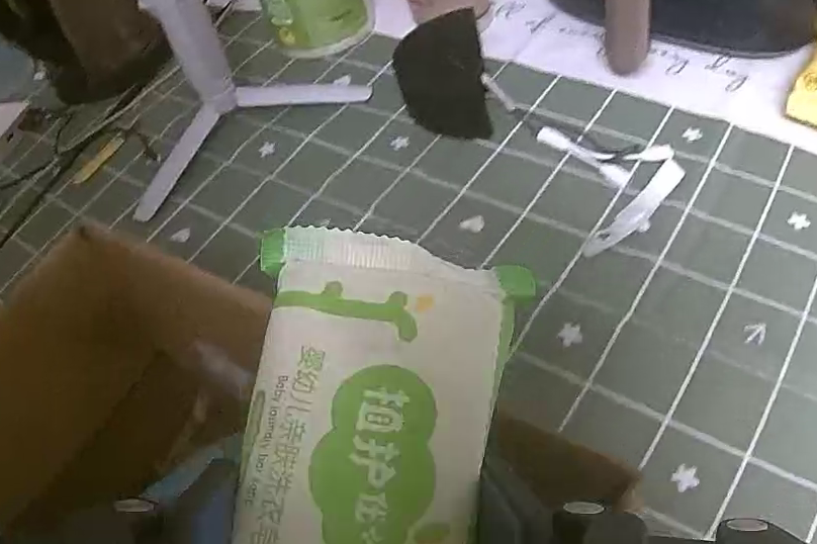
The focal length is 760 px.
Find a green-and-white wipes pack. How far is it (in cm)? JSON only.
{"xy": [388, 342], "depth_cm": 13.1}
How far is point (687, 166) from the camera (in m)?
0.48
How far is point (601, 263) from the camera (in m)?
0.45
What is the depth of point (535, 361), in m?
0.42
